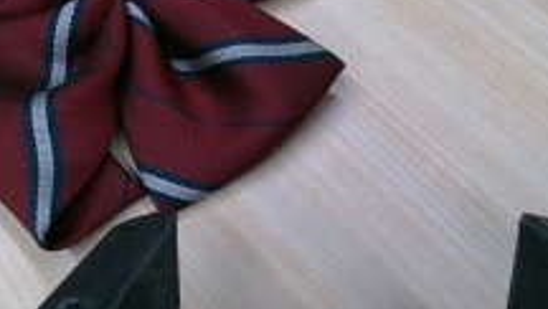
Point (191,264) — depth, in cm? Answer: 13 centimetres
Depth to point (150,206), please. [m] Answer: 0.14 metres
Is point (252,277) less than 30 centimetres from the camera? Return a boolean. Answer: true
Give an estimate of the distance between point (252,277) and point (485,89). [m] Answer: 0.08 metres
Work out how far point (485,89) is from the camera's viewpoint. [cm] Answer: 15 centimetres
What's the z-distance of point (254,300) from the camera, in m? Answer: 0.13 metres
